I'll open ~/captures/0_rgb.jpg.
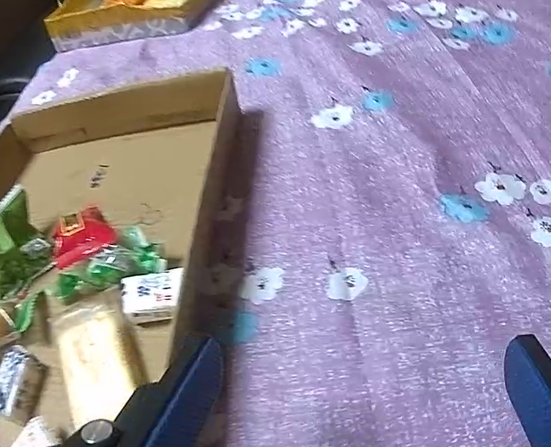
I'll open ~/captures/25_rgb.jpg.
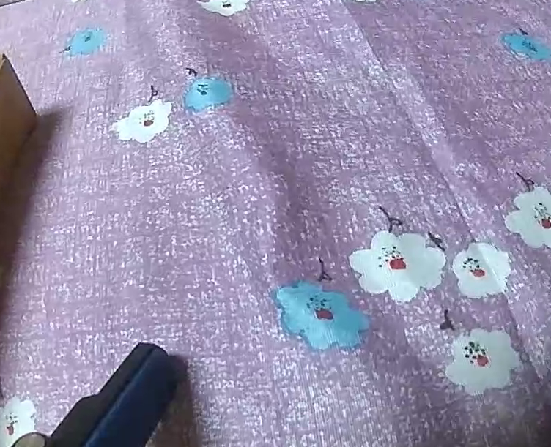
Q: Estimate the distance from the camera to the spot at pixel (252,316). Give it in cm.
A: 12.1 cm.
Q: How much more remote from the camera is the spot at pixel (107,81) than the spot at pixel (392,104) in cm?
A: 3.4 cm.
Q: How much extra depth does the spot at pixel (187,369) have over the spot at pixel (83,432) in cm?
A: 3.9 cm.
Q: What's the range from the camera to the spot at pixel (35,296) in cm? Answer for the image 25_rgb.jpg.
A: 13.6 cm.
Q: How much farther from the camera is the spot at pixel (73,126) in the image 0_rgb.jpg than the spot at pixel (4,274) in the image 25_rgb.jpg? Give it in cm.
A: 17.3 cm.
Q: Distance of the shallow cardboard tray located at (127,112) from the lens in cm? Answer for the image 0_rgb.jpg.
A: 30.2 cm.
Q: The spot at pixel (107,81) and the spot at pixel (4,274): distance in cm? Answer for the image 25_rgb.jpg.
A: 9.8 cm.
